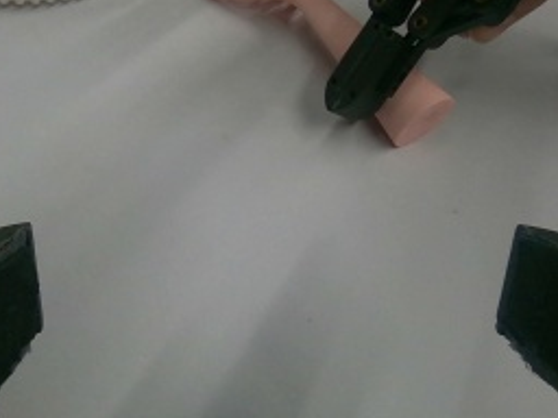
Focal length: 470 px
depth of pixel x=290, y=79
[meters] Round it. Return JSON.
Answer:
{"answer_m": 0.24}
i need the depth for pixel x=476, y=384
[meters] Round it. Return JSON.
Answer:
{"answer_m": 0.17}
Range to pixel x=234, y=183? [meters] Round it. Return JSON.
Answer:
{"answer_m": 0.19}
How far back from the lens is pixel x=478, y=299? [meters] Round it. Return JSON.
Answer:
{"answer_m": 0.19}
Would you say pixel x=406, y=329 or pixel x=295, y=125 is farther from the camera? Return JSON.
Answer:
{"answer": "pixel x=295, y=125"}
Tell me the distance from the camera to pixel x=408, y=218. [meters] Round it. Return JSON.
Answer:
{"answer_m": 0.21}
distance pixel x=406, y=329 and pixel x=290, y=79
[meters] Round it. Return JSON.
Answer:
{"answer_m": 0.13}
